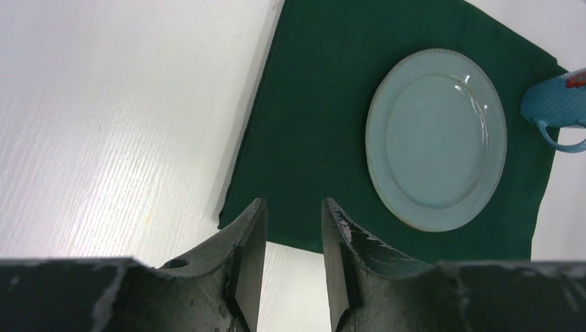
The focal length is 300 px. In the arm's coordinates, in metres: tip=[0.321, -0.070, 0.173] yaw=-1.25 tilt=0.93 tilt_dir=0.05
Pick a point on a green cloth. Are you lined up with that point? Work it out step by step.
Green cloth: pixel (343, 39)
Going straight down, the gripper lands at: (241, 185)
Error right in the image ~ 0.112 m
Error up in the image ~ 0.159 m
Image right, in the arm's axes = (cos(yaw), sin(yaw)) = (cos(-1.25), sin(-1.25)) = (0.315, -0.949)
Image up, in the arm's axes = (-sin(yaw), cos(yaw)) = (0.949, 0.315)
Move = error right * image right + error up * image up = 0.112 * (0.315, -0.949) + 0.159 * (0.949, 0.315) = (0.186, -0.056) m
Target = tip + move = (0.321, -0.070) + (0.186, -0.056) = (0.507, -0.126) m
Length of the move = sqrt(0.186**2 + (-0.056)**2) = 0.194 m
Lined up (within 0.02 m)? 0.194 >= 0.02, so no
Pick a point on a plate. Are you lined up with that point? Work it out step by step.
Plate: pixel (436, 126)
Going straight down, the gripper lands at: (241, 185)
Error right in the image ~ 0.241 m
Error up in the image ~ 0.069 m
Image right, in the arm's axes = (cos(yaw), sin(yaw)) = (cos(-1.25), sin(-1.25)) = (0.315, -0.949)
Image up, in the arm's axes = (-sin(yaw), cos(yaw)) = (0.949, 0.315)
Move = error right * image right + error up * image up = 0.241 * (0.315, -0.949) + 0.069 * (0.949, 0.315) = (0.141, -0.207) m
Target = tip + move = (0.321, -0.070) + (0.141, -0.207) = (0.462, -0.277) m
Length of the move = sqrt(0.141**2 + (-0.207)**2) = 0.250 m
Lined up (within 0.02 m)? 0.250 >= 0.02, so no
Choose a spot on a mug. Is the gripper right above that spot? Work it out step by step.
Mug: pixel (554, 99)
Going straight down, the gripper lands at: (241, 185)
Error right in the image ~ 0.399 m
Error up in the image ~ 0.104 m
Image right, in the arm's axes = (cos(yaw), sin(yaw)) = (cos(-1.25), sin(-1.25)) = (0.315, -0.949)
Image up, in the arm's axes = (-sin(yaw), cos(yaw)) = (0.949, 0.315)
Move = error right * image right + error up * image up = 0.399 * (0.315, -0.949) + 0.104 * (0.949, 0.315) = (0.224, -0.346) m
Target = tip + move = (0.321, -0.070) + (0.224, -0.346) = (0.545, -0.416) m
Length of the move = sqrt(0.224**2 + (-0.346)**2) = 0.412 m
Lined up (within 0.02 m)? 0.412 >= 0.02, so no
